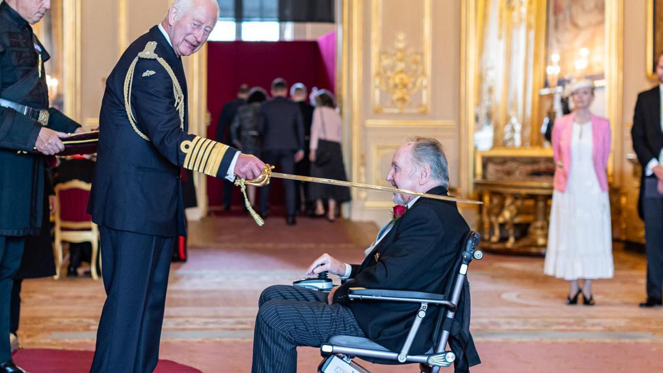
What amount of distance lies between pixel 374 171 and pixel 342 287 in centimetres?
791

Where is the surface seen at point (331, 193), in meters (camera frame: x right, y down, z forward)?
(-0.01, 0.08, 10.59)

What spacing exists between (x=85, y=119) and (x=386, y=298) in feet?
27.3

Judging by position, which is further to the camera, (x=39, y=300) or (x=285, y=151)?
(x=285, y=151)

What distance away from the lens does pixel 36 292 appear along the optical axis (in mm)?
6569

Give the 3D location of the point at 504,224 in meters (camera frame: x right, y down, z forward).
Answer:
(1.76, 0.38, 9.46)

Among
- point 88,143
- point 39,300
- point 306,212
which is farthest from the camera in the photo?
point 306,212

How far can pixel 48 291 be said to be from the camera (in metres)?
6.60

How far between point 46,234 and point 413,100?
713cm

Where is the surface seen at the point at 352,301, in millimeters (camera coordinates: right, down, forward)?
(65, 364, 2947)

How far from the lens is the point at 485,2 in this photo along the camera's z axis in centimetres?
1095

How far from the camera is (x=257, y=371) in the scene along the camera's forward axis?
2.86 metres

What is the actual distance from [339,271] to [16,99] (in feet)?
4.59

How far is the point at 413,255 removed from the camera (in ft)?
9.41

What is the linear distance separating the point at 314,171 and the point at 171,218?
745 centimetres

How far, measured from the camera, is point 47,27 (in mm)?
10500

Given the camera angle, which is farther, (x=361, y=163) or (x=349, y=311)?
(x=361, y=163)

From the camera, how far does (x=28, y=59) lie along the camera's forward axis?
352cm

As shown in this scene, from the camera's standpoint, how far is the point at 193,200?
8.25 m

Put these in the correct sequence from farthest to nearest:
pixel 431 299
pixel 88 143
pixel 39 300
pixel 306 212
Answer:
pixel 306 212, pixel 39 300, pixel 88 143, pixel 431 299

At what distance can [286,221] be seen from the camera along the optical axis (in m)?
10.4

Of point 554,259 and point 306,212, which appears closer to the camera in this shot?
point 554,259

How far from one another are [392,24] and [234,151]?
819cm
